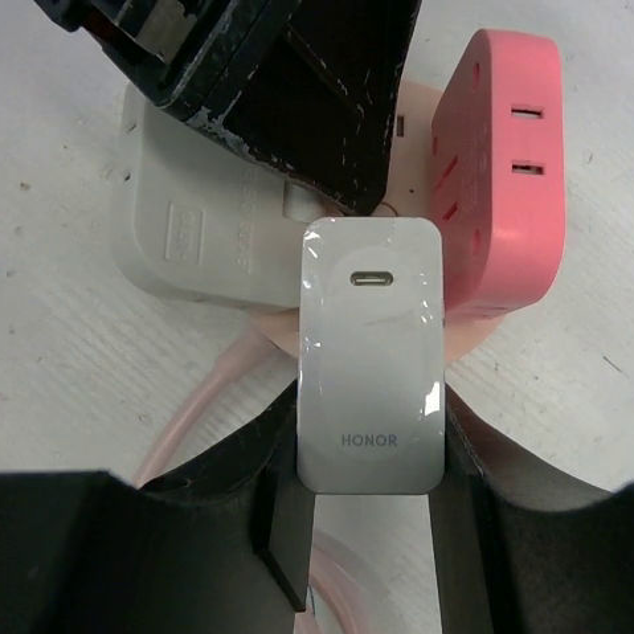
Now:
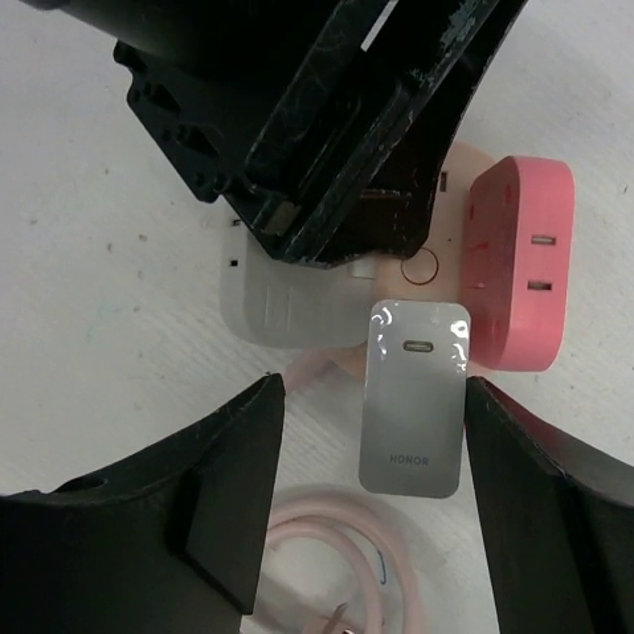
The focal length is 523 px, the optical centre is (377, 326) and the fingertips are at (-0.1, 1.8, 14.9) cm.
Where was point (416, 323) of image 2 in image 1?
[368, 246]
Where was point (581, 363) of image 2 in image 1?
[546, 350]
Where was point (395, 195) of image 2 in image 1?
[340, 89]
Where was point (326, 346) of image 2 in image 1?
[255, 302]
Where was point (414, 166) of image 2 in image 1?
[366, 62]
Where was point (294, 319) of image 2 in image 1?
[208, 252]
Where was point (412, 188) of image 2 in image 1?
[364, 101]
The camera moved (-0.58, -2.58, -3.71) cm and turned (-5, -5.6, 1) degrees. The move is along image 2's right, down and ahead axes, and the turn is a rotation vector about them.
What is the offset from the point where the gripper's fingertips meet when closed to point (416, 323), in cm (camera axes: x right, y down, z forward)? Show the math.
Same point in image 1: (368, 246)
Lens distortion: small
Corrected for the turn = (368, 246) rotated by (5, 5.6, -1) degrees = (418, 198)
Parallax in y = 198 - 323 = -125 px
Pixels from centre = 198 - 326 = -128 px
Depth = (focal length × move down - pixels from centre × move ahead) / parallax = (523 × (-2.58) - (-128) × (-3.71)) / (-125) = (-1349.34 - 474.88) / (-125) = -1824.22 / (-125) = 14.6 cm
Right of the camera = (x - centre x) × depth / focal length = (416 - 377) × 14.6 / 523 = 1.1 cm
Down from the camera = (y - centre y) × depth / focal length = (323 - 326) × 14.6 / 523 = -0.1 cm
From the fingertips = (right, down, depth) - fingertips = (1.1, -0.1, 14.6) - (-0.1, 1.8, 14.9) = (1.2, -1.9, -0.3) cm
Between the fingers? maybe
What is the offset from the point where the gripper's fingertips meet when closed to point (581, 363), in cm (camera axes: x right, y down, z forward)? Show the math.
Same point in image 1: (546, 350)
Lens distortion: small
Corrected for the turn = (546, 350) rotated by (5, 5.6, -1) degrees = (605, 301)
Parallax in y = 301 - 363 = -62 px
Pixels from centre = 301 - 326 = -25 px
Depth = (focal length × move down - pixels from centre × move ahead) / parallax = (523 × (-2.58) - (-25) × (-3.71)) / (-62) = (-1349.34 - 92.75) / (-62) = -1442.09 / (-62) = 23.3 cm
Right of the camera = (x - centre x) × depth / focal length = (581 - 377) × 23.3 / 523 = 9.1 cm
Down from the camera = (y - centre y) × depth / focal length = (363 - 326) × 23.3 / 523 = 1.6 cm
From the fingertips = (right, down, depth) - fingertips = (9.1, 1.6, 23.3) - (-0.1, 1.8, 14.9) = (9.2, -0.2, 8.4) cm
Between the fingers? no
